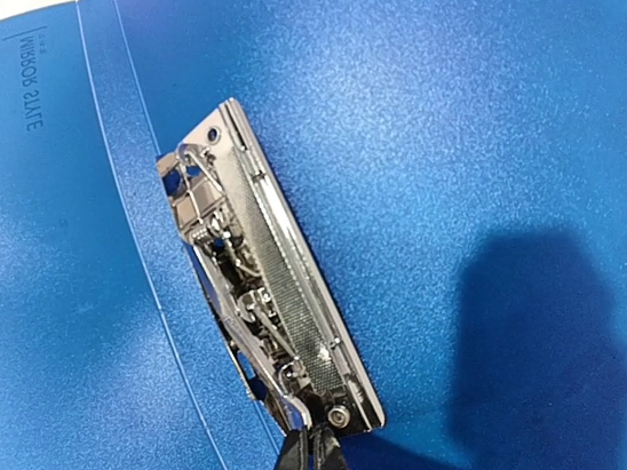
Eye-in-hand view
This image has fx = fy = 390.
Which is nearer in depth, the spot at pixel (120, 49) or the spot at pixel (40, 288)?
the spot at pixel (40, 288)

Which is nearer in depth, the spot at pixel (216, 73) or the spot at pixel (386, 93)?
the spot at pixel (386, 93)

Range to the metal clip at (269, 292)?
0.099 m

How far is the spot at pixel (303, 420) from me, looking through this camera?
0.093 m

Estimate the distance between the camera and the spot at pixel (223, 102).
0.109 m

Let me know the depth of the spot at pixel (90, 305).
0.111 m

